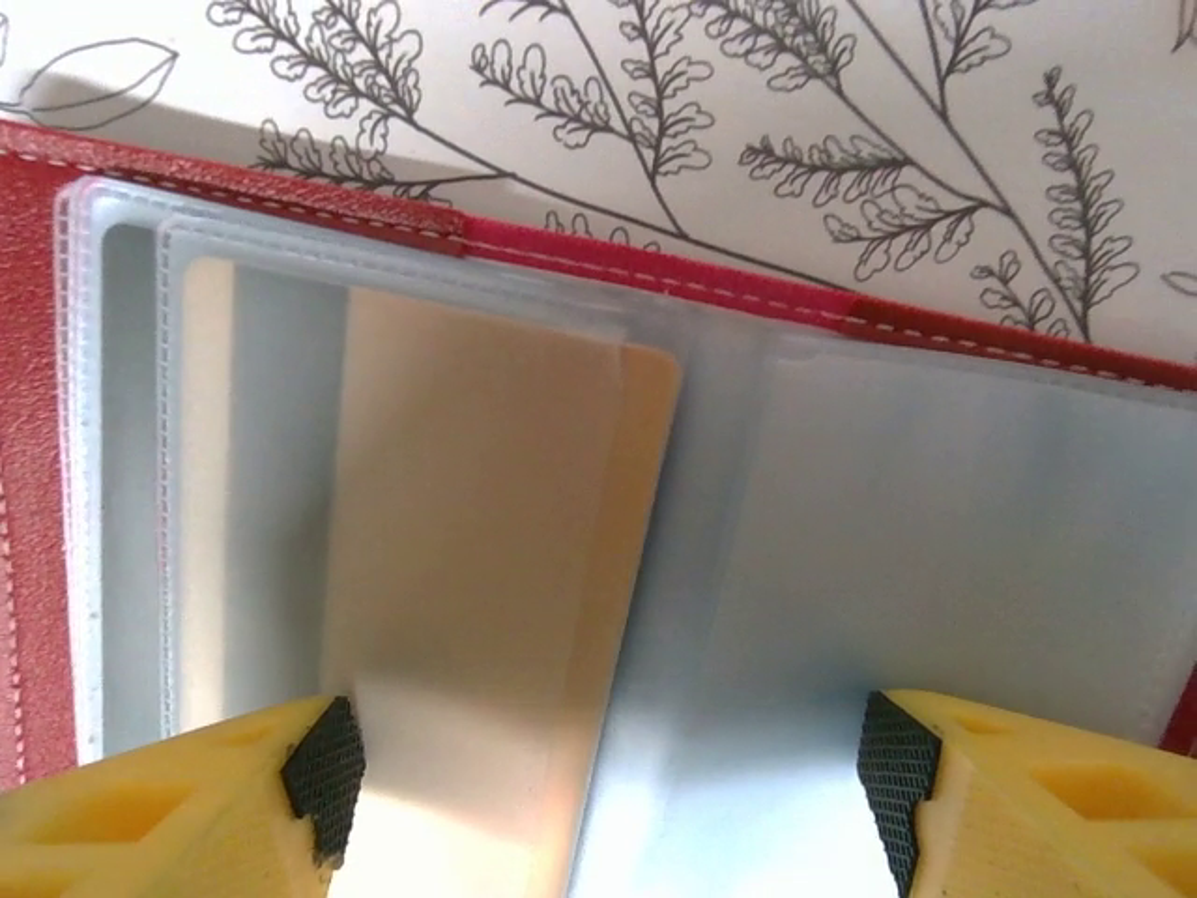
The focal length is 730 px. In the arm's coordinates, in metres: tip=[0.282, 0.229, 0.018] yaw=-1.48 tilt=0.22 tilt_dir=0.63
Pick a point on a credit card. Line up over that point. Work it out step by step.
Credit card: pixel (485, 562)
Where the gripper would land: (613, 726)
Offset right in the picture ≈ -0.014 m
Offset up in the picture ≈ 0.024 m
Picture right, in the arm's axes = (cos(yaw), sin(yaw)) = (cos(-1.48), sin(-1.48)) = (0.091, -0.996)
Picture up, in the arm's axes = (-sin(yaw), cos(yaw)) = (0.996, 0.091)
Move = offset right × picture right + offset up × picture up = -0.014 × (0.091, -0.996) + 0.024 × (0.996, 0.091) = (0.023, 0.016) m
Target = tip + move = (0.282, 0.229) + (0.023, 0.016) = (0.305, 0.245) m
Distance to move = √(0.023² + 0.016²) = 0.028 m
Lined up before the move (within 0.02 m)? 0.028 ≥ 0.02, so no
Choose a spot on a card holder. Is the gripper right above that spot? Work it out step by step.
Card holder: pixel (28, 468)
Where the gripper would land: (613, 726)
Offset right in the picture ≈ -0.072 m
Offset up in the picture ≈ 0.035 m
Picture right, in the arm's axes = (cos(yaw), sin(yaw)) = (cos(-1.48), sin(-1.48)) = (0.091, -0.996)
Picture up, in the arm's axes = (-sin(yaw), cos(yaw)) = (0.996, 0.091)
Move = offset right × picture right + offset up × picture up = -0.072 × (0.091, -0.996) + 0.035 × (0.996, 0.091) = (0.028, 0.075) m
Target = tip + move = (0.282, 0.229) + (0.028, 0.075) = (0.310, 0.304) m
Distance to move = √(0.028² + 0.075²) = 0.080 m
Lined up (within 0.02 m)? 0.080 ≥ 0.02, so no
